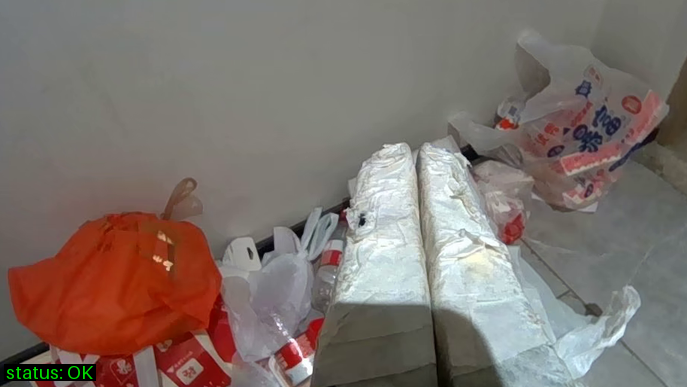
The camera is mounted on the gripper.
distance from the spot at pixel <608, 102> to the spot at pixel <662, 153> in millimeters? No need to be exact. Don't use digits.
three hundred fifteen millimetres
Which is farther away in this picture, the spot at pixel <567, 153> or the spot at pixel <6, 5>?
the spot at pixel <567, 153>
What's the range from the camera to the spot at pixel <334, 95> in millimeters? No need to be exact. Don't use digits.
seven hundred ninety-eight millimetres
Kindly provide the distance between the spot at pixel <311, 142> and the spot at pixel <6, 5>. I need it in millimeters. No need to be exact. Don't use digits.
four hundred forty-eight millimetres
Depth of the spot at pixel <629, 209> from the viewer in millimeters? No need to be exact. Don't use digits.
nine hundred sixty-two millimetres
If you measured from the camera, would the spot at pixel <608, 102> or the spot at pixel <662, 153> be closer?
the spot at pixel <608, 102>
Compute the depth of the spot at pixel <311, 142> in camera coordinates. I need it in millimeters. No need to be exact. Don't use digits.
eight hundred forty millimetres
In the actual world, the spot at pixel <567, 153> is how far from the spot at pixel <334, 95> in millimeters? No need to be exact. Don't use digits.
four hundred fifty-one millimetres
